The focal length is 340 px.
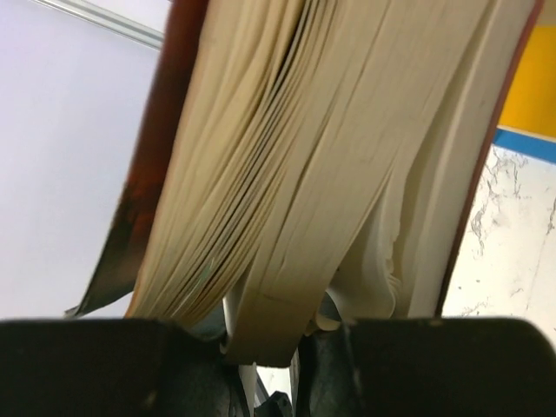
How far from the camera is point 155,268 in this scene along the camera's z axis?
63mm

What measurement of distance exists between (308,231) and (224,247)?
0.051ft

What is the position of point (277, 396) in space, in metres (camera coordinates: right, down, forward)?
(0.001, 0.238, 0.428)

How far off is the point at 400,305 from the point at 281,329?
0.024 m

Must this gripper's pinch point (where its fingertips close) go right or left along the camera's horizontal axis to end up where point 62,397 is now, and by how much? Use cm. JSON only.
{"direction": "left", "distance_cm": 1.7}

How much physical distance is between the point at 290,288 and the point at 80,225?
2.678ft

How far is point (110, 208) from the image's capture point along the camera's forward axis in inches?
30.21

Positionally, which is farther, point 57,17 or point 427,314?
point 57,17

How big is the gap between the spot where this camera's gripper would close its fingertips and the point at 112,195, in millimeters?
721

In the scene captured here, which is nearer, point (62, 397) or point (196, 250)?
point (62, 397)

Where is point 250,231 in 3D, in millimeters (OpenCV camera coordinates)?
(-5, 4, 60)

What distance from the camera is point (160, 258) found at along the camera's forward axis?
2.46 inches

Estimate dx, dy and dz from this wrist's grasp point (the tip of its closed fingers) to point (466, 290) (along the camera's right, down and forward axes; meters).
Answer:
(0.202, 0.065, 0.206)

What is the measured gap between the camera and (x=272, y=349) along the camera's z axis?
7.0cm

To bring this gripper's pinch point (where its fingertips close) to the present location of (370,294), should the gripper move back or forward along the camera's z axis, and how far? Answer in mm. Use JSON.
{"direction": "back", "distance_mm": 80}

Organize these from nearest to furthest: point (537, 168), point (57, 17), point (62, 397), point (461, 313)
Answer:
point (62, 397)
point (537, 168)
point (461, 313)
point (57, 17)

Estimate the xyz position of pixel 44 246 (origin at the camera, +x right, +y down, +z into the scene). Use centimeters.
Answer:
(-50.5, 8.1, 73.3)

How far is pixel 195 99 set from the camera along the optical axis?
56mm

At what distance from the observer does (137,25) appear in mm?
739

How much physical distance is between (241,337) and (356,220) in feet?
0.108

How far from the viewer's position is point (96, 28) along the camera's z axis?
725 mm

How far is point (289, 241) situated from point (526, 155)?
36.8 centimetres

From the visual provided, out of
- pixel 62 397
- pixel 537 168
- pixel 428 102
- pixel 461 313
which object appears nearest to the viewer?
pixel 62 397

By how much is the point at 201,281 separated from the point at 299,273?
1.8 cm

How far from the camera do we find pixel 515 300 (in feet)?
1.002

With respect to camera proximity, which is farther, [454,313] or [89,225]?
[89,225]

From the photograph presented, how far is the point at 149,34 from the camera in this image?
748mm
